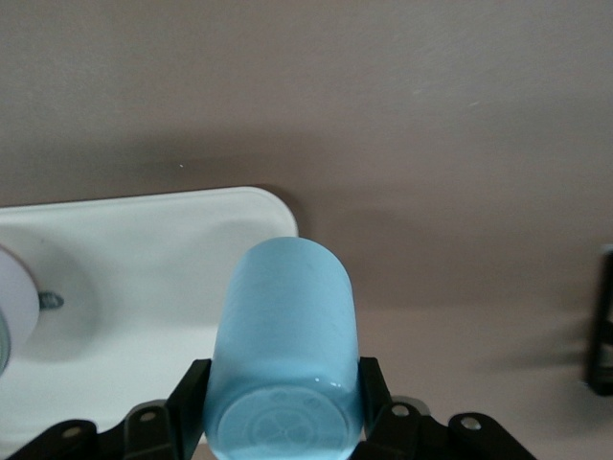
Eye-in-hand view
Which is farther from the spot the photo was taken from, the surface at x=456, y=211 or the light blue cup seen at x=283, y=335? Answer in a sentence.
Between the surface at x=456, y=211 and the light blue cup seen at x=283, y=335, the object deeper in the scene is the surface at x=456, y=211.
Depth order question: does the surface at x=494, y=431 come after the surface at x=352, y=249 going away from the camera?
No
Give me the range from the camera to the surface at x=546, y=127. [mm] Answer in a sentence.
The distance between the lens and the surface at x=546, y=127 is 250 mm.
Estimate depth: the surface at x=253, y=402. [mm] Answer in a sentence.
From the lens, the surface at x=253, y=402 is about 120 mm away.
the depth at the surface at x=465, y=286, in mm? Answer in a sentence.
From the lens, the surface at x=465, y=286 is about 290 mm away.
how about the surface at x=333, y=315, is it farther than 360 mm from the camera
No
